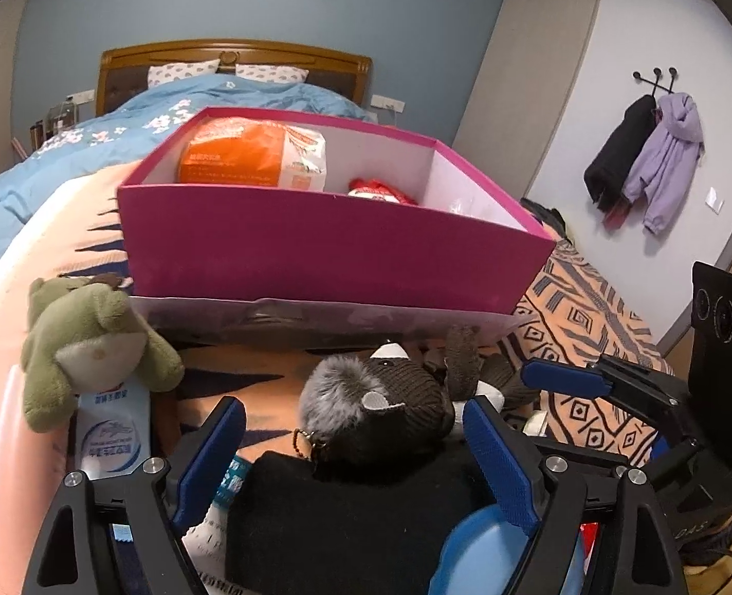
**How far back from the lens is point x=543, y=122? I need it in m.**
Roughly 1.477 metres.

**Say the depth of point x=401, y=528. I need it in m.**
Somewhere near 0.115 metres.

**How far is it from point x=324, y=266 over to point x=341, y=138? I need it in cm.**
Roughly 24.0 centimetres in a straight line.

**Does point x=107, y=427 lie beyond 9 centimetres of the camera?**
Yes.

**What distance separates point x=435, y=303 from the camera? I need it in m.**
Around 0.223 metres.

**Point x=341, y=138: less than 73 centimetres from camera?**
Yes.

